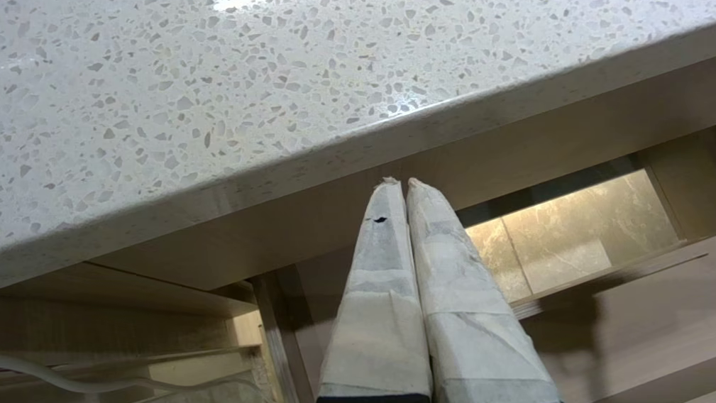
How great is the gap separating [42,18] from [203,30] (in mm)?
66

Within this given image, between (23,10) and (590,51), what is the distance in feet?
0.732

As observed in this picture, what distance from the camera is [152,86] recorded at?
0.174 meters

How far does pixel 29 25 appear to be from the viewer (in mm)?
183

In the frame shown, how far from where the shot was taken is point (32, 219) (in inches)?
6.31

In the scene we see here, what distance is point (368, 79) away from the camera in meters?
0.173

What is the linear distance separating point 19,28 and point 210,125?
90 millimetres

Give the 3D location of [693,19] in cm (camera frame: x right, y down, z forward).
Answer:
(13.0, -7.1, 17.8)

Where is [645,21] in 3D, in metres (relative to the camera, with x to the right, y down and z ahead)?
(0.111, -0.070, 0.178)

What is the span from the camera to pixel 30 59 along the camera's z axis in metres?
0.179

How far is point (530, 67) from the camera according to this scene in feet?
0.566

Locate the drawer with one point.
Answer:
(690, 311)

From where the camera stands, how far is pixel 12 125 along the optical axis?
0.171m

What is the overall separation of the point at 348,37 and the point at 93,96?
0.326 ft

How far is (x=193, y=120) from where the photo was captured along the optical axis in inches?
6.68
